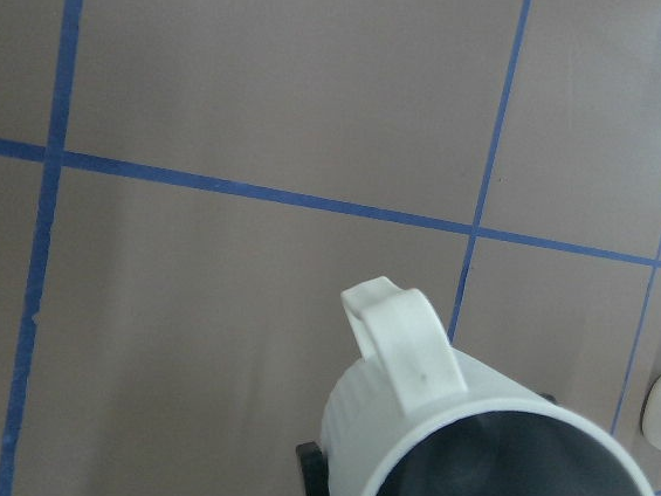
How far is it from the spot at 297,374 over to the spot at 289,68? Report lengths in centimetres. Taking depth into account, the spot at 297,374 and the spot at 289,68 are 25.1 centimetres apart.
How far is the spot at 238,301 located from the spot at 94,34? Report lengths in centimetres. Straight-line distance, the spot at 238,301 to the spot at 94,34: 20.8 centimetres.
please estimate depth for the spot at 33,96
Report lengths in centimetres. The range from the camera to the spot at 33,96 is 31.9 centimetres.
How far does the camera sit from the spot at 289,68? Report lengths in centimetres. From the lens, the spot at 289,68 is about 40.8 centimetres away.
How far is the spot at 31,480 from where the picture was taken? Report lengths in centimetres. The depth of the spot at 31,480 is 35.9 centimetres.
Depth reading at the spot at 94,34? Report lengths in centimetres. From the lens, the spot at 94,34 is about 33.1 centimetres away.
